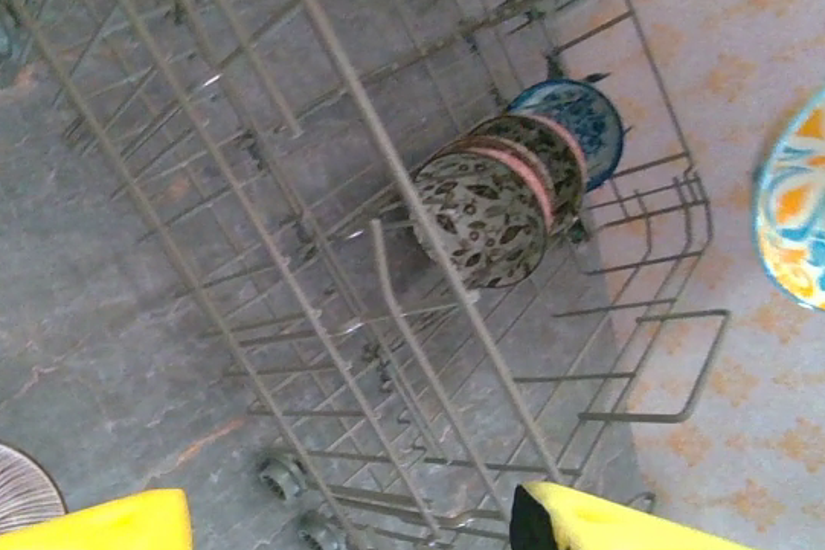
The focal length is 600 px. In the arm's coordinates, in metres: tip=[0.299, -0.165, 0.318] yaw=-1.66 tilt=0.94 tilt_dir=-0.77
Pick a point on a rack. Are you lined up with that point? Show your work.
Rack: at (371, 127)
Spot straight below the gripper: (12, 462)
Offset right in the image ≈ 0.062 m
Offset up in the image ≈ 0.115 m
Image right, in the arm's axes = (cos(yaw), sin(yaw)) = (cos(-1.66), sin(-1.66)) = (-0.089, -0.996)
Image up, in the arm's axes = (-sin(yaw), cos(yaw)) = (0.996, -0.089)
Move = offset right × image right + offset up × image up = 0.062 × (-0.089, -0.996) + 0.115 × (0.996, -0.089) = (0.109, -0.072) m
Goal = tip + move = (0.299, -0.165) + (0.109, -0.072) = (0.408, -0.237) m
Distance to move = √(0.109² + (-0.072)²) = 0.131 m
Lined up (within 0.02 m)? 0.131 ≥ 0.02, so no
